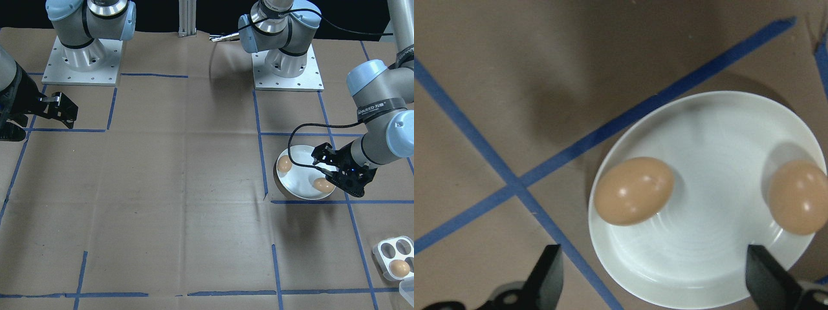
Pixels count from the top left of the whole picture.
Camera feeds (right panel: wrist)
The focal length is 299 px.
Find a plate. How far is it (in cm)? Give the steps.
Location: (711, 212)
Endpoints: (605, 268), (809, 129)
Apparent size = sqrt((809 - 605)**2 + (268 - 129)**2) = 247 px
Actual size ~ 18.2 cm
Depth = focal length * actual size / apparent size = 299 * 18.2 / 247 = 22.0 cm
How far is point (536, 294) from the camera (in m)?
0.107
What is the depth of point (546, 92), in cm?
19.9
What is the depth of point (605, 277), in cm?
26.1
